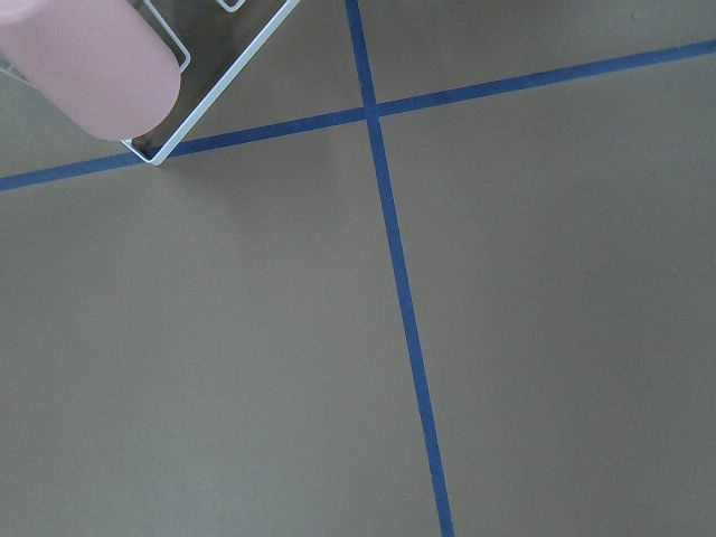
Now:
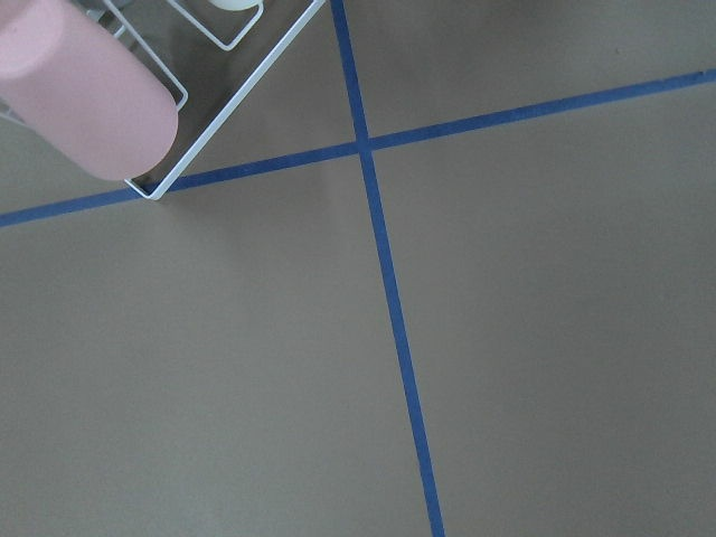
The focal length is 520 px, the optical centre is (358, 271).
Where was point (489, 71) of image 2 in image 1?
[501, 35]
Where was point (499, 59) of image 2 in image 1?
[511, 24]
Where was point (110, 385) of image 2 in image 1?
[109, 354]
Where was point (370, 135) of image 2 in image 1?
[378, 101]
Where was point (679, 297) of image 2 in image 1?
[691, 271]
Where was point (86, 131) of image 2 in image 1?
[86, 84]
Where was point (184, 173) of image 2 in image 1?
[185, 138]
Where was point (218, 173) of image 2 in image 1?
[221, 139]
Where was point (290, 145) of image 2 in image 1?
[295, 111]
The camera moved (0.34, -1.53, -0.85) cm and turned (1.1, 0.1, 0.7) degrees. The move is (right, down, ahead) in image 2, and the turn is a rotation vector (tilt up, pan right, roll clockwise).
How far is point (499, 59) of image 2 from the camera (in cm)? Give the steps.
Same point in image 1: (511, 24)
Lens distortion: small
Without the rotation = (511, 24) rotated by (-1.1, -0.1, -0.7) degrees = (506, 34)
Shift in y = 34 - 59 = -25 px
Pixels from centre = 34 - 271 = -237 px
Depth = (focal length * move down - pixels from centre * move ahead) / shift = (520 * (-1.53) - (-237) * (-0.85)) / (-25) = (-795.6 - 201.45) / (-25) = -997.05 / (-25) = 39.9 cm
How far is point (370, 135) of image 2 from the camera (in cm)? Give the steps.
Same point in image 1: (378, 101)
Lens distortion: small
Without the rotation = (378, 101) rotated by (-1.1, -0.1, -0.7) degrees = (375, 112)
Shift in y = 112 - 135 = -23 px
Pixels from centre = 112 - 271 = -159 px
Depth = (focal length * move down - pixels from centre * move ahead) / shift = (520 * (-1.53) - (-159) * (-0.85)) / (-23) = (-795.6 - 135.15) / (-23) = -930.75 / (-23) = 40.5 cm
